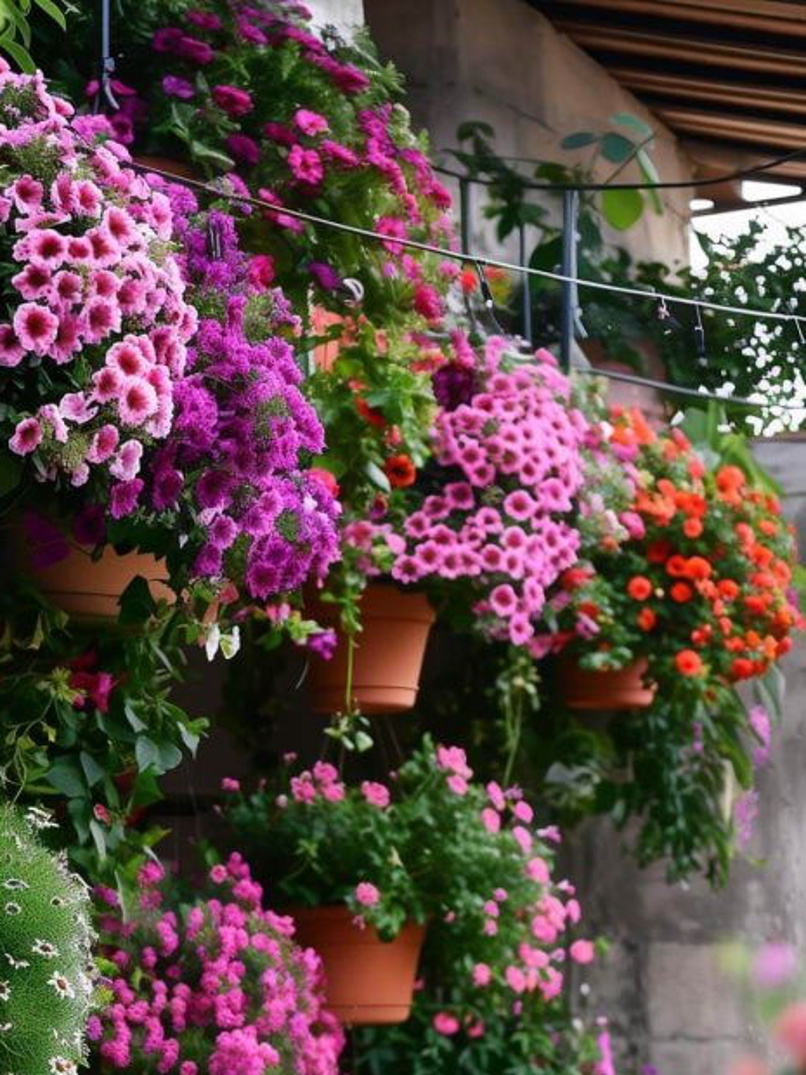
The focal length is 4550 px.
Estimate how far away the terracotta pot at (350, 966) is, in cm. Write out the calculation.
Edge pixels: (298, 938), (424, 938)
Actual size ≈ 22.5 cm
Size in the image = 424 - 298 = 126 px
Distance = focal length · actual size / size in the image = 4550 · 22.5 / 126 = 812.5 cm
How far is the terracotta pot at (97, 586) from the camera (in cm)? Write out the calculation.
Edge pixels: (40, 585), (174, 592)
Actual size ≈ 18.5 cm
Size in the image = √((174 - 40)² + (592 - 585)²) = 134 px
Distance = focal length · actual size / size in the image = 4550 · 18.5 / 134 = 628.2 cm
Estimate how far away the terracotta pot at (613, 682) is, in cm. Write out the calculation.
Edge pixels: (560, 686), (653, 686)
Actual size ≈ 18.6 cm
Size in the image = 653 - 560 = 93 px
Distance = focal length · actual size / size in the image = 4550 · 18.6 / 93 = 910.0 cm
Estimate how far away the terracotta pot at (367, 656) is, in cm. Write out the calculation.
Edge pixels: (373, 583), (373, 715)
Actual size ≈ 24.3 cm
Size in the image = 715 - 583 = 132 px
Distance = focal length · actual size / size in the image = 4550 · 24.3 / 132 = 837.6 cm
